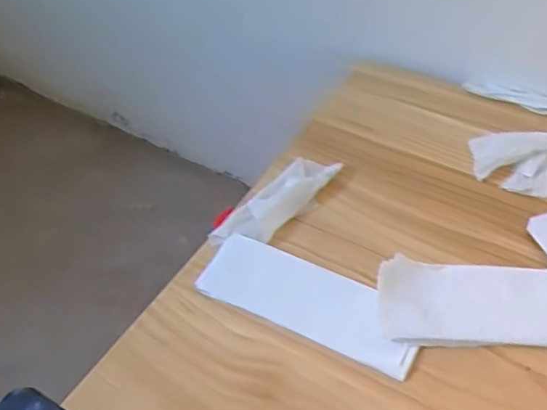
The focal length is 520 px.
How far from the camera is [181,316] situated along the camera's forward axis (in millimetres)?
589

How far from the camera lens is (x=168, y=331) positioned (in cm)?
58.0

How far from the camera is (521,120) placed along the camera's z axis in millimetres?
723

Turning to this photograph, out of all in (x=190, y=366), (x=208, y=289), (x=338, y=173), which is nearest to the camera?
(x=190, y=366)

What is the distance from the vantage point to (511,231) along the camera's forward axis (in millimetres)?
596

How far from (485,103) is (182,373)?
55.6 centimetres

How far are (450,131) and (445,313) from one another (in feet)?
0.960

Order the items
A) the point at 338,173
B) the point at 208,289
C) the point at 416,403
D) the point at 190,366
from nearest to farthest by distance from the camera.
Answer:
the point at 416,403 → the point at 190,366 → the point at 208,289 → the point at 338,173

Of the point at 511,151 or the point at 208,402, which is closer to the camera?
the point at 208,402

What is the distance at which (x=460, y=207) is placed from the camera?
633 mm

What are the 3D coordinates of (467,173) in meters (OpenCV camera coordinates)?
(0.251, -0.040, 0.665)

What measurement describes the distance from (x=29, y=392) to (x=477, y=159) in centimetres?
58.4

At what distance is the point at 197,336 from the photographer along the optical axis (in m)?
0.565

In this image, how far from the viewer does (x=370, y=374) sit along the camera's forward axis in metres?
0.501

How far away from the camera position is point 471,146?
685mm

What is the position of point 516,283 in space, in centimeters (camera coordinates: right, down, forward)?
(25.5, 8.2, 52.7)

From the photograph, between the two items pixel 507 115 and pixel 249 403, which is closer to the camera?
pixel 249 403

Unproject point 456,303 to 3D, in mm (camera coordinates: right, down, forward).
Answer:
(191, 103, 528)

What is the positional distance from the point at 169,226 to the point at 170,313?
1.039 meters

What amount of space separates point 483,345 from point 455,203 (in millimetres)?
195

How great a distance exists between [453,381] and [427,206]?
9.11 inches

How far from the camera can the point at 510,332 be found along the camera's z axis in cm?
50.7

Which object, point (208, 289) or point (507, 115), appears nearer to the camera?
point (208, 289)
